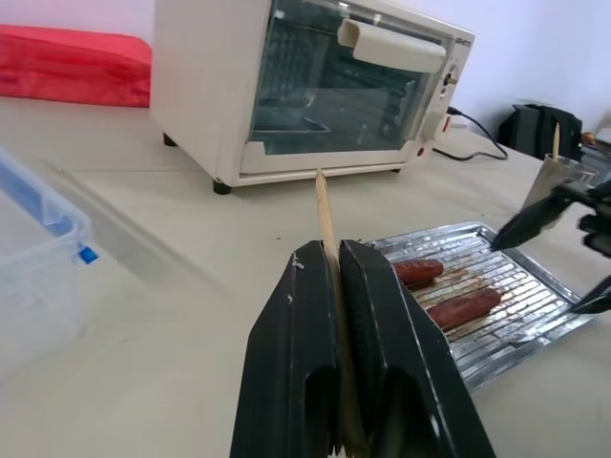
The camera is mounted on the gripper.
Q: Which one is farther, camera-wise: point (405, 250) or the thin pale wooden skewer at (325, 215)?
A: Point (405, 250).
Q: Which one is farther, camera-wise: point (372, 275) or point (73, 100)?
A: Point (73, 100).
Q: Which one is farther, camera-wise: point (589, 329) or point (136, 64)?
A: Point (136, 64).
